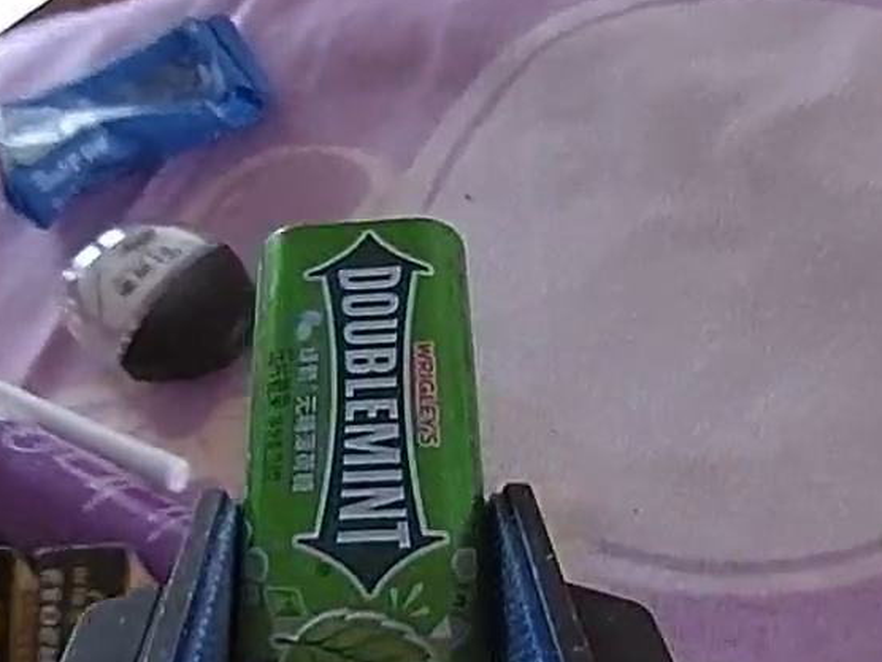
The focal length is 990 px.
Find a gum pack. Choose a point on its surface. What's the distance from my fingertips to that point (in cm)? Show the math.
Where the fingertips would meet: at (357, 566), depth ~ 12.9 cm
Gum pack: at (364, 483), depth ~ 11.0 cm
Ahead = object depth - fingertip depth = 11.0 - 12.9 = -1.9 cm
Right of the fingertips ~ 0.1 cm
Down from the fingertips ~ -1.5 cm
Distance = sqrt(ahead**2 + right**2 + down**2) = sqrt((-1.9)**2 + 0.1**2 + (-1.5)**2) = 2.4 cm
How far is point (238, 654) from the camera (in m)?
0.10
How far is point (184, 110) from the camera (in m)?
0.26
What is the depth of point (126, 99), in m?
0.27
